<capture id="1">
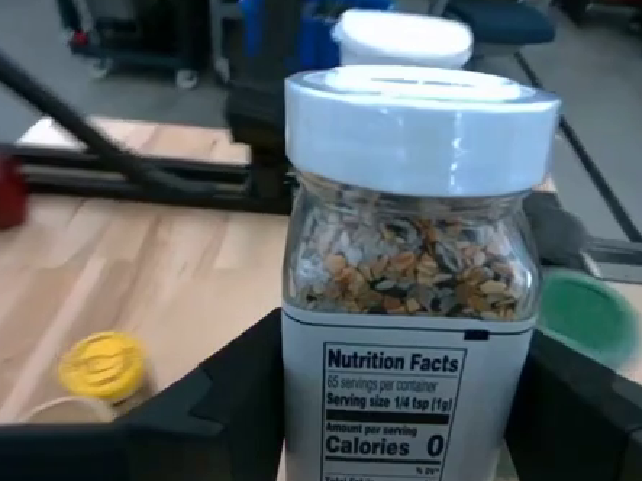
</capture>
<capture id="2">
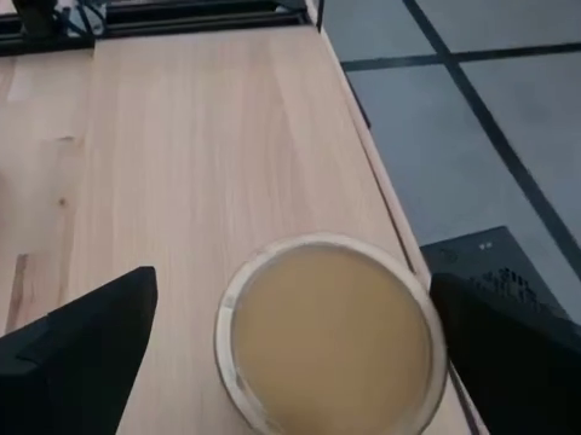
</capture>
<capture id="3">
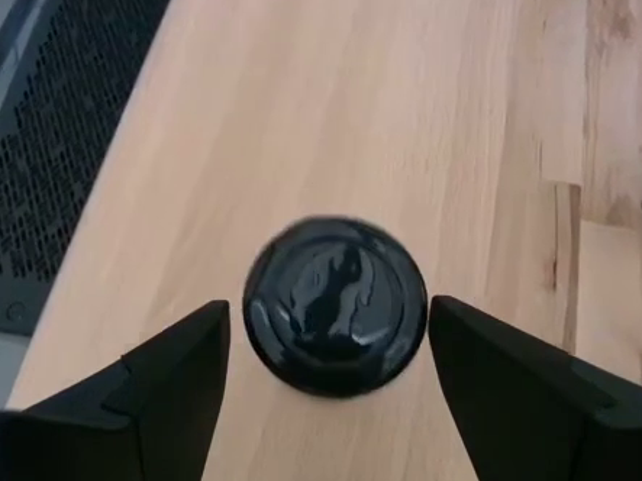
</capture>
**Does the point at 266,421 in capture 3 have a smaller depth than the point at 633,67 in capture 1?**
yes

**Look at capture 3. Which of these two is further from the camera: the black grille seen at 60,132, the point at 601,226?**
the black grille seen at 60,132

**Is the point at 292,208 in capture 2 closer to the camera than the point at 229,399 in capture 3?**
no

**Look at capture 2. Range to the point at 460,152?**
around 1585 mm

